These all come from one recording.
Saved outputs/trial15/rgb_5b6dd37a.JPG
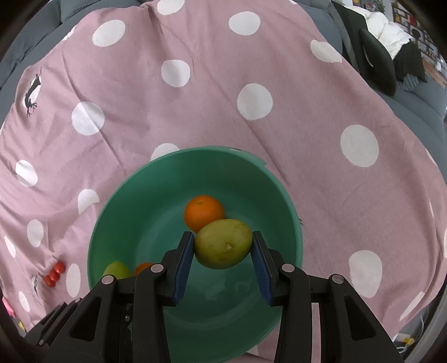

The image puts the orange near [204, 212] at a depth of 0.179 m.
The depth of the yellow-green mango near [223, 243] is 0.099 m.
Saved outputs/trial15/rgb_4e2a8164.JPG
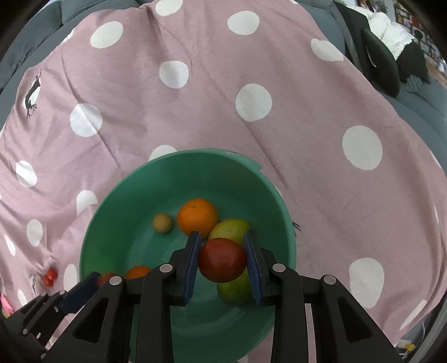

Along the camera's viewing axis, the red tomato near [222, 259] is 0.096 m out.
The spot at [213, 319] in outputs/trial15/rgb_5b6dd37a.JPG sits 0.142 m from the camera.
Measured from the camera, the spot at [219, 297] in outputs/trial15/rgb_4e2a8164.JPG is 0.152 m away.
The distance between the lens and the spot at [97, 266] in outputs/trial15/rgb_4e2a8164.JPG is 0.138 m.
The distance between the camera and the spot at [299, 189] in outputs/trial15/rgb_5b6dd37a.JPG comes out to 0.232 m.
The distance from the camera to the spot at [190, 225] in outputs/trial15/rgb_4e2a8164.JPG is 0.172 m.
